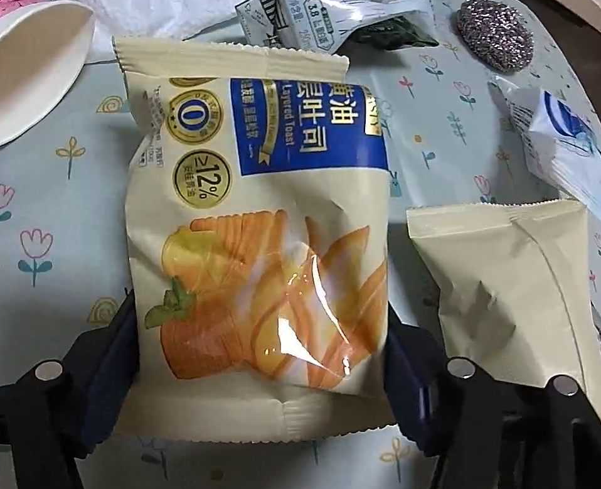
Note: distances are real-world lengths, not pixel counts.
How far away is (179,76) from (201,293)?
61 mm

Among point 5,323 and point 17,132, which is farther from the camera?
point 17,132

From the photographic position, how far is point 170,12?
0.173 metres

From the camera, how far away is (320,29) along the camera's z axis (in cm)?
14.5

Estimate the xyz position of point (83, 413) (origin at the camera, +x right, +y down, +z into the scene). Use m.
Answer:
(-0.043, 0.037, 0.065)

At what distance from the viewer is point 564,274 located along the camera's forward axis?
0.139m

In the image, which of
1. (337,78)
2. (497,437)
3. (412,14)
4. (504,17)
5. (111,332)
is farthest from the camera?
(504,17)

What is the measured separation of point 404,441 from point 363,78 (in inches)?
7.62

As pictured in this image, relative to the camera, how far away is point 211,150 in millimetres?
97

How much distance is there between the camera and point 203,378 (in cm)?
9.4

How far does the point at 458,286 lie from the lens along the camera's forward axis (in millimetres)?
148

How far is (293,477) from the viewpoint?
0.437ft

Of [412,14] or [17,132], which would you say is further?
[412,14]

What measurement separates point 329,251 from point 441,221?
85mm

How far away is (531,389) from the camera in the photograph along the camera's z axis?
0.080 m

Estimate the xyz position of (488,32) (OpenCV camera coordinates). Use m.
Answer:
(0.154, -0.158, 0.245)

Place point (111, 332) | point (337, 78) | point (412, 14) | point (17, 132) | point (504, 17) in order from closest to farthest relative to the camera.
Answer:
point (111, 332) → point (337, 78) → point (17, 132) → point (412, 14) → point (504, 17)

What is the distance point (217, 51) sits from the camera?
9.9 cm

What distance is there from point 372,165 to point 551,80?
1.139 ft

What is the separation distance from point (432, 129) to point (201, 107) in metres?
0.162

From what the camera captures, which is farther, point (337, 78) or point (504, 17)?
point (504, 17)

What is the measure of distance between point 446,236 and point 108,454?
0.161 meters

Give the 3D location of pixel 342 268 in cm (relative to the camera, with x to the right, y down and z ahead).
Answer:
(1.1, 0.6, 9.8)
